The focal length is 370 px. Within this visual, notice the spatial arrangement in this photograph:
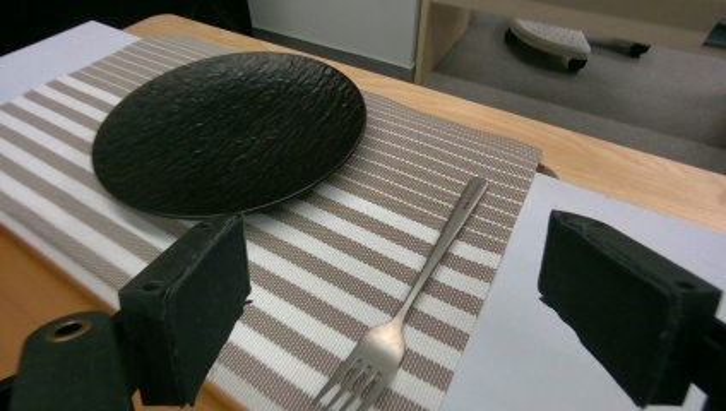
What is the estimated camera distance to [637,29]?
1.01 meters

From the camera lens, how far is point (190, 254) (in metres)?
0.07

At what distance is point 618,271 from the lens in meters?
0.07

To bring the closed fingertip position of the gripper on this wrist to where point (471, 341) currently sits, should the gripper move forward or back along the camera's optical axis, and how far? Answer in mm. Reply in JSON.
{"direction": "forward", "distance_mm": 86}

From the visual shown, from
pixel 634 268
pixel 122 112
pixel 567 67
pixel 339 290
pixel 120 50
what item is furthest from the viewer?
pixel 567 67

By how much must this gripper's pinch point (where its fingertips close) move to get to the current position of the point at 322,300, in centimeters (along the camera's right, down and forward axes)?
(-3.1, 4.6, 10.2)

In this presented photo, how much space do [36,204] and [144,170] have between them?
80 mm

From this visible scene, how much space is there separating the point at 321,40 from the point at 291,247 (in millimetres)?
1505

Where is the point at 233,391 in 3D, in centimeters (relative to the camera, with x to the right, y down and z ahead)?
(-6.3, 9.1, 18.2)

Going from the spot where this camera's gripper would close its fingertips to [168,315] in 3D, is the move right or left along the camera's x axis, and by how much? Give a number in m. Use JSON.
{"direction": "left", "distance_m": 0.042}

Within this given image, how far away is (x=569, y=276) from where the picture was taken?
0.09 metres

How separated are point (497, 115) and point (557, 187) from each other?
0.372 feet

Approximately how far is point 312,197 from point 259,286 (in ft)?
0.25

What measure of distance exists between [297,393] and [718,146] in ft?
5.16

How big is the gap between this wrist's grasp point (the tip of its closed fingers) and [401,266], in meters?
0.12

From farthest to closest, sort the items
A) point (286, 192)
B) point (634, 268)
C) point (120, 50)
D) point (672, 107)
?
point (672, 107)
point (120, 50)
point (286, 192)
point (634, 268)

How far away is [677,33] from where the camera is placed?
976mm

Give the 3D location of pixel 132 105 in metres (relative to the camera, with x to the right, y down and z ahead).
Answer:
(-0.192, -0.085, 0.310)

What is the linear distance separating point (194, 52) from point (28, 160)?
0.644ft

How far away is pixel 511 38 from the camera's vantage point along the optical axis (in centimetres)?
168.2

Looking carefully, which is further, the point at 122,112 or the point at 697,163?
the point at 697,163

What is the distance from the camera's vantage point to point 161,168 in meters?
0.27

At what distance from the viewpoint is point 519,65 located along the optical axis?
4.997ft

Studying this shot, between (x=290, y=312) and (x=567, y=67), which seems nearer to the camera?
(x=290, y=312)

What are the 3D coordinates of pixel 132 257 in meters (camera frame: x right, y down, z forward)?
(-0.145, 0.033, 0.234)

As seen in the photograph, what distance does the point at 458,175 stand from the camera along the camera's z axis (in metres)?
0.28

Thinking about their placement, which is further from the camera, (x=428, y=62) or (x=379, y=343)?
(x=428, y=62)
